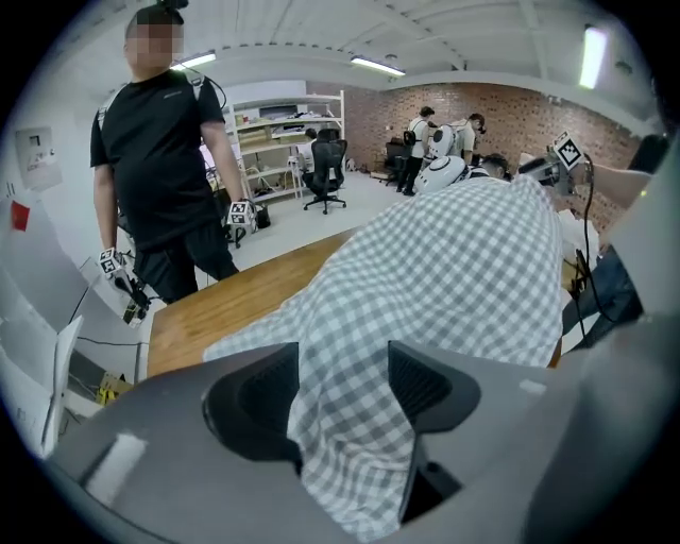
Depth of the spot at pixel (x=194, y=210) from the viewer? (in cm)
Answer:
49.4 cm
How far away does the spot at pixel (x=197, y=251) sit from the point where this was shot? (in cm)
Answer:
55.0 cm
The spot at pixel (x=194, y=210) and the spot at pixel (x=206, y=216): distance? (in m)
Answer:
0.053 m
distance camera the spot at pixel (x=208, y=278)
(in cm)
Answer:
126.0 cm
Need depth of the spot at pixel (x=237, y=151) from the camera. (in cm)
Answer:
207.5 cm
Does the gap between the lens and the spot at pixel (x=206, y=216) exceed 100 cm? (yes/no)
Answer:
No
